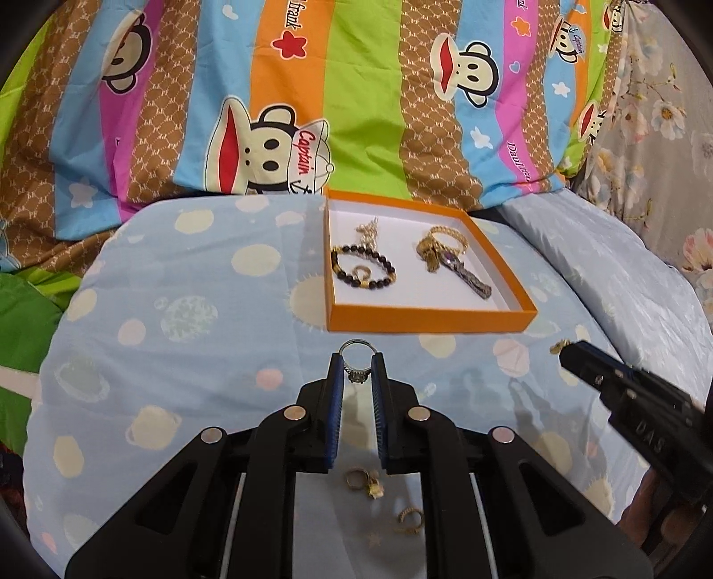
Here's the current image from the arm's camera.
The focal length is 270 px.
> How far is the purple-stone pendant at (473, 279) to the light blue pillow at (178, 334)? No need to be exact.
299 mm
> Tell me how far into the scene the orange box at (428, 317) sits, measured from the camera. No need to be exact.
216 mm
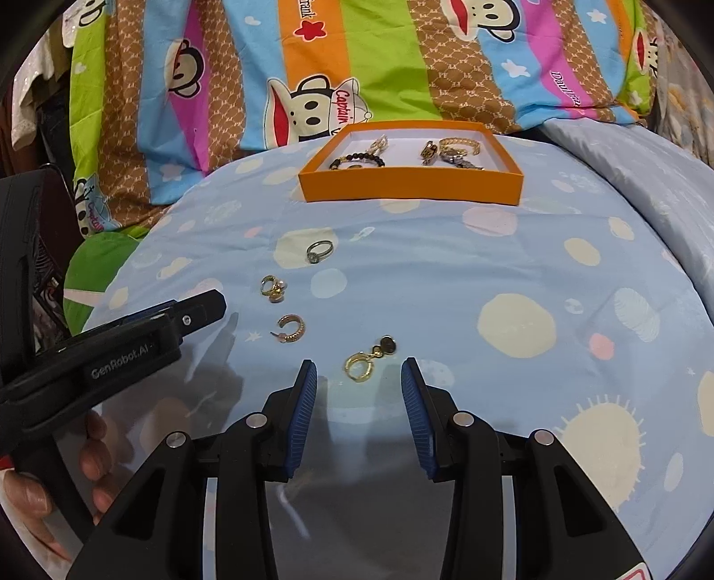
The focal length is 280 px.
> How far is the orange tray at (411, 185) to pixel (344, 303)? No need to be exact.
131 mm
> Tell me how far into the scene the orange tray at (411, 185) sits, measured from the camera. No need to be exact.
228 mm
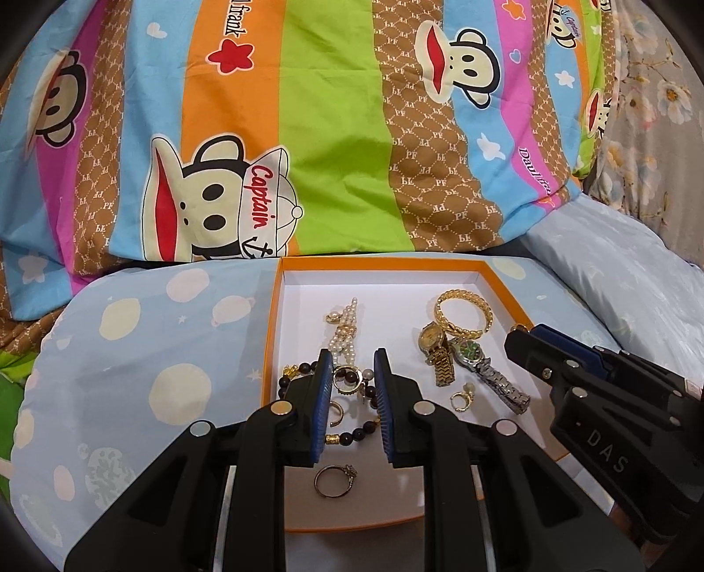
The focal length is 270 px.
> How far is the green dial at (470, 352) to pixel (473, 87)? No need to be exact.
474 mm
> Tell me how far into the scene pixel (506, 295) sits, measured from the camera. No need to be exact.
228 mm
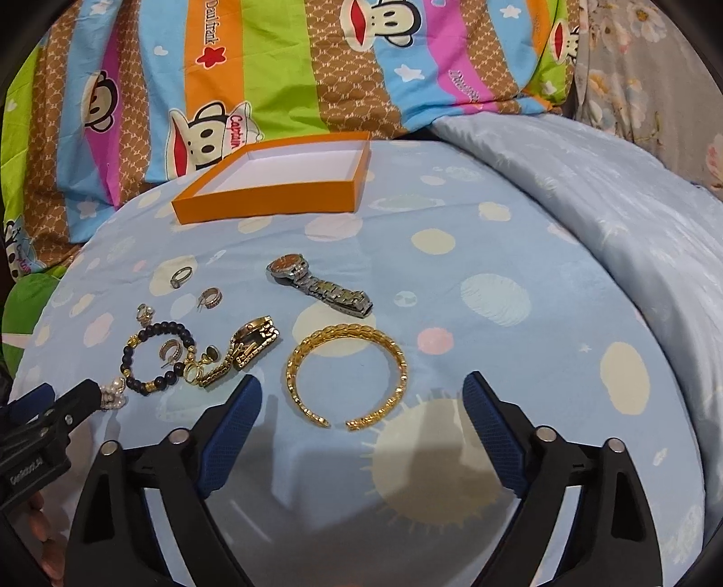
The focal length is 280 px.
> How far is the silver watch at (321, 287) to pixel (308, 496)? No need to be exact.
123 mm
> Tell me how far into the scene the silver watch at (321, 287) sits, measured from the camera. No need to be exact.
178 mm
